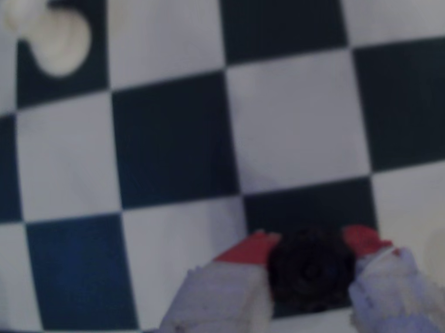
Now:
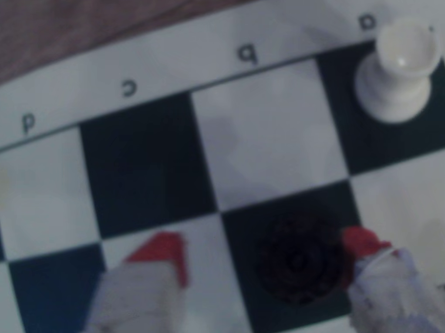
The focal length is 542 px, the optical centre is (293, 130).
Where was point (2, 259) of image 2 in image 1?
[105, 87]
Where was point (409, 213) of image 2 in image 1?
out of view
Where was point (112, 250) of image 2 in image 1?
[238, 77]
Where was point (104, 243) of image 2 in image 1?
[229, 71]
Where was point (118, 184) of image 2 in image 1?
[253, 15]
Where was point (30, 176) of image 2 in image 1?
[154, 5]
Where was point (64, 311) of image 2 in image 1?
[174, 139]
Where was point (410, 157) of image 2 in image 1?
out of view
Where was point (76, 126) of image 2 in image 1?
out of view
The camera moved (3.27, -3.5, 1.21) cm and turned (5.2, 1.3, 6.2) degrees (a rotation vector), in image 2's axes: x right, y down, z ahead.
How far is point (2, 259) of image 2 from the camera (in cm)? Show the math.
Match in image 1: (105, 87)
Lens distortion: too large to triangulate
Estimated depth ≈ 14.7 cm
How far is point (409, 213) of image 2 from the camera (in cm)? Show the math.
Match in image 1: out of view, so can't triangulate
Estimated depth ≈ 14.7 cm
